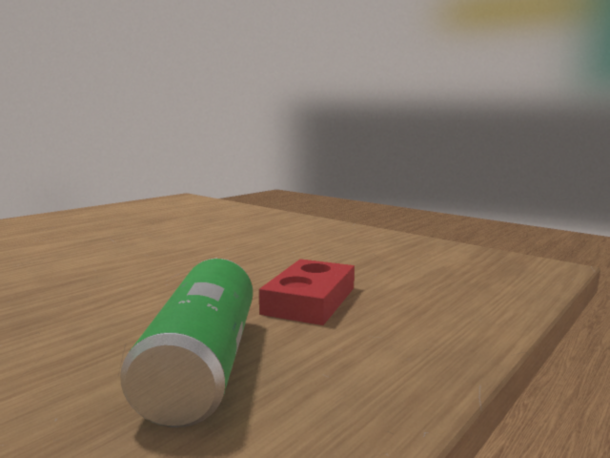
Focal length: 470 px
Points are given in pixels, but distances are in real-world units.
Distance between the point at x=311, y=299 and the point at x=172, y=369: 148 mm
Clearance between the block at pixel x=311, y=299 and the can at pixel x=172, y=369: 14 mm
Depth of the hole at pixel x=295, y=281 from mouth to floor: 6 mm
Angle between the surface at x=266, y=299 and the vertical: 0°
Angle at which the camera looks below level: 14°
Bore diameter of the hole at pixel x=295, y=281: 28 mm
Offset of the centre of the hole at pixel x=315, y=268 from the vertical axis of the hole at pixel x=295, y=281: 41 mm
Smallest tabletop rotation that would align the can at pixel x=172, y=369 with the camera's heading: 0°
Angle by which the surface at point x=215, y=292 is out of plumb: 65°
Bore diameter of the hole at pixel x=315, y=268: 28 mm
